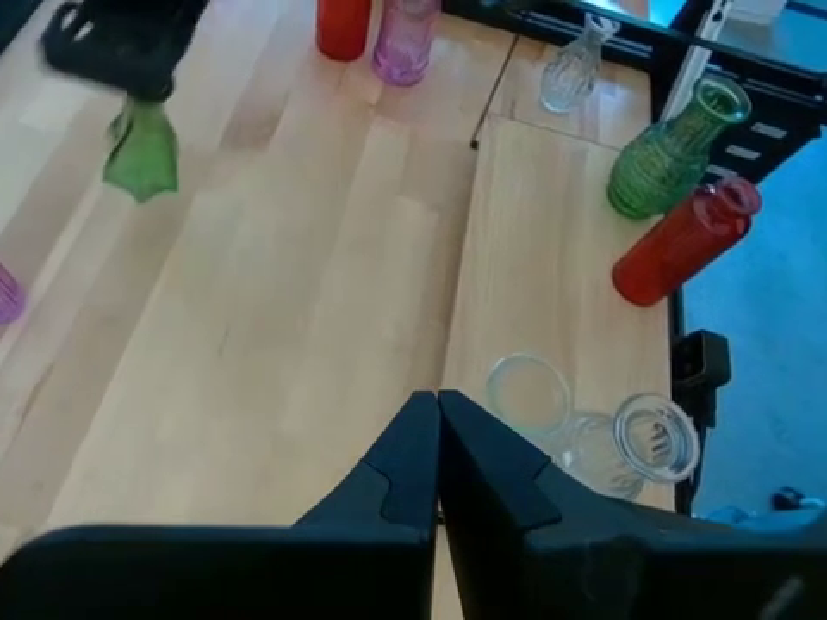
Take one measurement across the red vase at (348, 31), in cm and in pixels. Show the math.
Physical span ~ 5.6 cm
Opposite edges: (317, 31), (367, 31)
Span in pixels = 367 - 317 = 50 px
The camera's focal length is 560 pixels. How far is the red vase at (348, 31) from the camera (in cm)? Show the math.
Depth = focal length * physical span / span in pixels = 560 * 5.6 / 50 = 62.7 cm
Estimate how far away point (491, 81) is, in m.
0.670
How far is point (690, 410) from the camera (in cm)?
49.8
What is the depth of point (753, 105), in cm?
73.7
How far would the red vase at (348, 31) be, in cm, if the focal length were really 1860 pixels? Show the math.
Depth = focal length * physical span / span in pixels = 1860 * 5.6 / 50 = 208.3 cm
